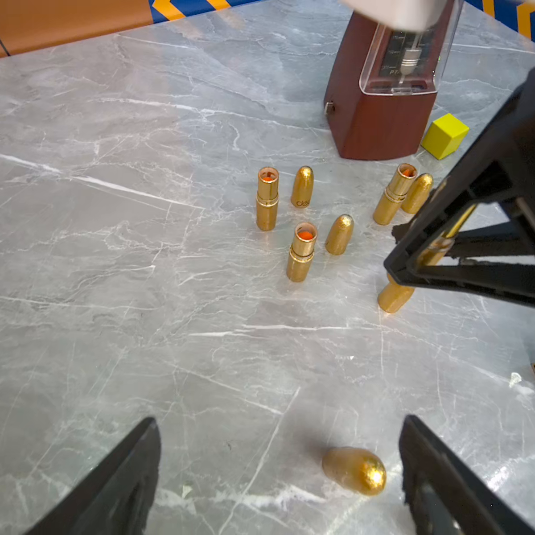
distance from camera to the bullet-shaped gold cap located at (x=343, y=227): 25 cm
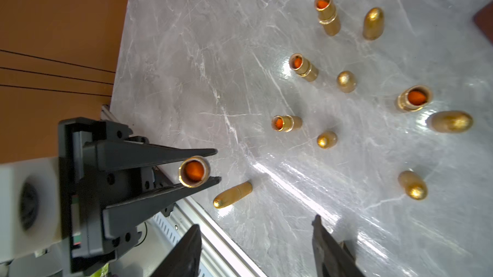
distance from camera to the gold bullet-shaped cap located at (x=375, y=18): 17 cm
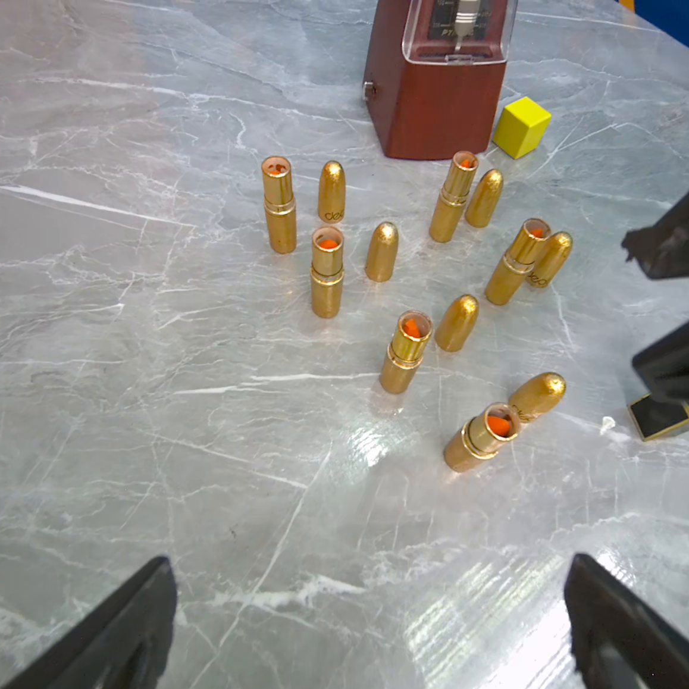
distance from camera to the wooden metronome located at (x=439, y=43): 28 cm
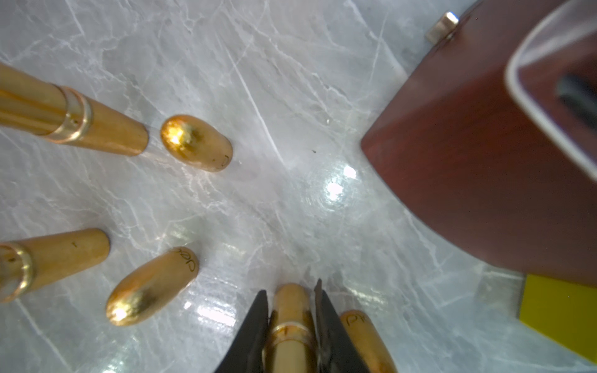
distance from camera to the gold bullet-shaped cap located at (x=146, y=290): 8 cm
